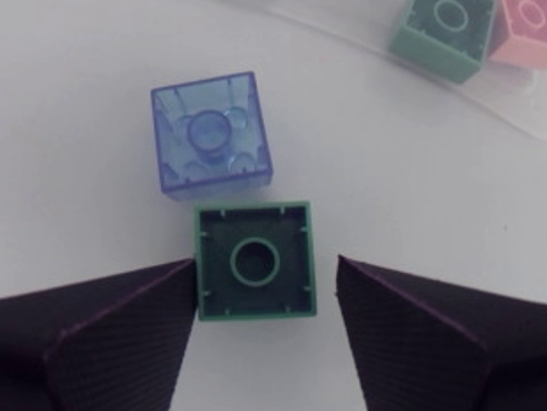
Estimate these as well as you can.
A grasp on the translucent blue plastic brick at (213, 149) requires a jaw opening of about 31 millimetres.
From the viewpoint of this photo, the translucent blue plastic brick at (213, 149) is 112 millimetres away.
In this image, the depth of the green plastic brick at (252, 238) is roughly 123 millimetres.
